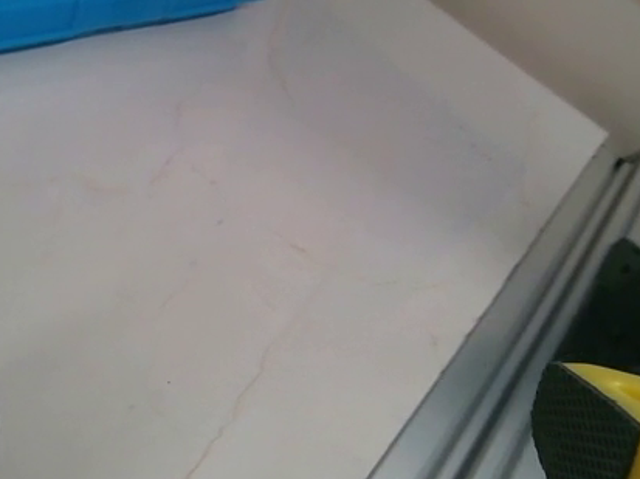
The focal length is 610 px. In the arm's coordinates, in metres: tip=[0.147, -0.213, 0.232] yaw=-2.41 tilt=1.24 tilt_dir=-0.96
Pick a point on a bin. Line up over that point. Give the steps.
Bin: pixel (36, 16)
Going straight down, the gripper lands: below the image
Gap right in the image: about -0.101 m
Gap up in the image: about 0.328 m
Image right, in the arm's axes = (cos(yaw), sin(yaw)) = (cos(-2.41), sin(-2.41)) = (-0.744, -0.668)
Image up, in the arm's axes = (-sin(yaw), cos(yaw)) = (0.668, -0.744)
Move = gap right * image right + gap up * image up = -0.101 * (-0.744, -0.668) + 0.328 * (0.668, -0.744) = (0.294, -0.177) m
Goal = tip + move = (0.147, -0.213) + (0.294, -0.177) = (0.441, -0.390) m
Distance to move = sqrt(0.294^2 + (-0.177)^2) = 0.343 m
Lined up to begin with (within 0.02 m)? 0.343 >= 0.02, so no
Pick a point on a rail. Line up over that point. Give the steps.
Rail: pixel (499, 340)
Going straight down, the gripper lands: below the image
Gap right in the image: about 0.254 m
Gap up in the image: about 0.171 m
Image right, in the arm's axes = (cos(yaw), sin(yaw)) = (cos(-2.41), sin(-2.41)) = (-0.744, -0.668)
Image up, in the arm's axes = (-sin(yaw), cos(yaw)) = (0.668, -0.744)
Move = gap right * image right + gap up * image up = 0.254 * (-0.744, -0.668) + 0.171 * (0.668, -0.744) = (-0.075, -0.297) m
Goal = tip + move = (0.147, -0.213) + (-0.075, -0.297) = (0.072, -0.510) m
Distance to move = sqrt((-0.075)^2 + (-0.297)^2) = 0.306 m
Lined up to begin with (within 0.02 m)? 0.306 >= 0.02, so no
